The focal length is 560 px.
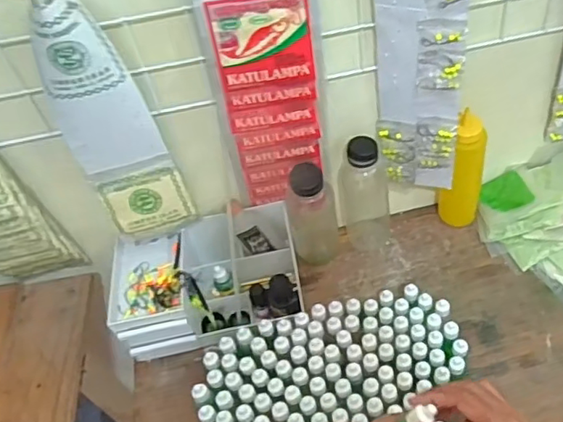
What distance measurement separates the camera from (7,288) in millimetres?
777

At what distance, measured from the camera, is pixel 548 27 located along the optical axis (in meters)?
0.643

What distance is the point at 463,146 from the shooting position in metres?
0.700

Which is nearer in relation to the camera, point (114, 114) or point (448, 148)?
point (114, 114)

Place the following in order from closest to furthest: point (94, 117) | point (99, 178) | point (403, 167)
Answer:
point (94, 117) → point (99, 178) → point (403, 167)

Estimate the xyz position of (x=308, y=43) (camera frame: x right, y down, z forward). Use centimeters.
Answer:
(2.9, -17.2, 57.3)

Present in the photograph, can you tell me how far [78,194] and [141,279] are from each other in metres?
0.151

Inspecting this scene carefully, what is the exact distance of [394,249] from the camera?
0.817m

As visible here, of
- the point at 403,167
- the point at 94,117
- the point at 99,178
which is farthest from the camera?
the point at 403,167

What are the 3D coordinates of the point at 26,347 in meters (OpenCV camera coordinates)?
(-0.299, 0.163, 0.733)

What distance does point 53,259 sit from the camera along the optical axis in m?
0.752

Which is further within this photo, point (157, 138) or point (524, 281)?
point (524, 281)

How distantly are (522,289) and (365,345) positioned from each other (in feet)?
0.791

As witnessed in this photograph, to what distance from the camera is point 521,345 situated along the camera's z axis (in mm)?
692

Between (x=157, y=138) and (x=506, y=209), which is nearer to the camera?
(x=157, y=138)

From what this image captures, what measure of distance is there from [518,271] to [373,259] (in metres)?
0.208

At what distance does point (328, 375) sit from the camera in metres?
0.672

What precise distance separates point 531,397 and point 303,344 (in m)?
0.288

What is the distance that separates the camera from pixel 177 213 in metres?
0.731

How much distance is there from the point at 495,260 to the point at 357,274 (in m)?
0.200

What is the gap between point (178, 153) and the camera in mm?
724

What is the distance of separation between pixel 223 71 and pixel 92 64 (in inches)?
4.76

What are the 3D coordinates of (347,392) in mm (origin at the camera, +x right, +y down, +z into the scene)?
(79, 212, 656)
